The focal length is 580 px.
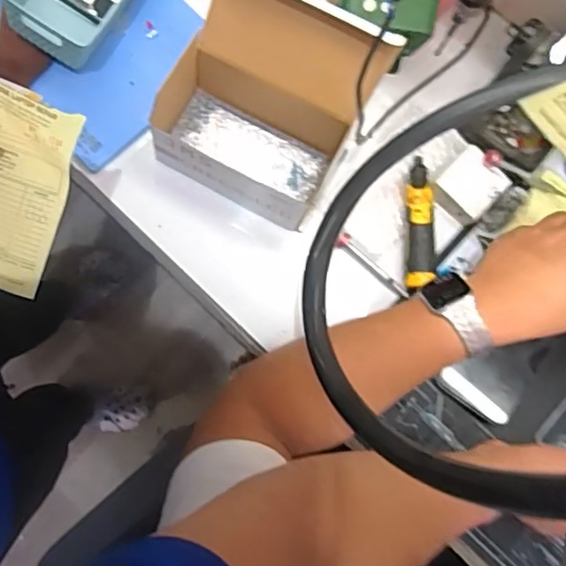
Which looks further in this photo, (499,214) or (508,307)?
(499,214)

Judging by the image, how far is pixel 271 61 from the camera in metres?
0.545

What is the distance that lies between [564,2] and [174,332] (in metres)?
0.953

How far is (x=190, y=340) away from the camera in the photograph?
52.97 inches

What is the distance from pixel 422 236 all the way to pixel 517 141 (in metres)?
0.160

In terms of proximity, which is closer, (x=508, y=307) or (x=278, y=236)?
(x=508, y=307)

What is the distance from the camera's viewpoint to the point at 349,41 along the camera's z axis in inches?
20.04

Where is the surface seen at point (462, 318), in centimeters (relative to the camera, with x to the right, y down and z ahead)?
(15.0, 3.0, 53.7)

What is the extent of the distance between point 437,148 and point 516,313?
8.86 inches

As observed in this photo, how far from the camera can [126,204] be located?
620 millimetres

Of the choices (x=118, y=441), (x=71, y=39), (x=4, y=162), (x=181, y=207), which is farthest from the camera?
(x=118, y=441)

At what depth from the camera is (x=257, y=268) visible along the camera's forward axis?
2.095 feet

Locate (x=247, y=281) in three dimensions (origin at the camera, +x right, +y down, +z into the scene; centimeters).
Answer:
(-4.4, -0.3, 63.7)

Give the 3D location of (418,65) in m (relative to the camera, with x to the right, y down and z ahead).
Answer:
(0.148, -0.251, 0.685)

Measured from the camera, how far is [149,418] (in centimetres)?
132.1

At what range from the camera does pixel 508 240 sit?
56.9 centimetres

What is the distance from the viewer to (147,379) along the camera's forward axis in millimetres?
1340

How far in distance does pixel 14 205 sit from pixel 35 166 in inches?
1.29

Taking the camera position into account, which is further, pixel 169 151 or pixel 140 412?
pixel 140 412

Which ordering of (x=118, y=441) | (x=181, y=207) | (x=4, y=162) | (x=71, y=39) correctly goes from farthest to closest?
(x=118, y=441) > (x=181, y=207) > (x=71, y=39) > (x=4, y=162)

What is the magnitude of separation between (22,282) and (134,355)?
95.6cm

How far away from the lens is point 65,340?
4.277 feet

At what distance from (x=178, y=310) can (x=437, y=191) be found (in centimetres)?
81.0
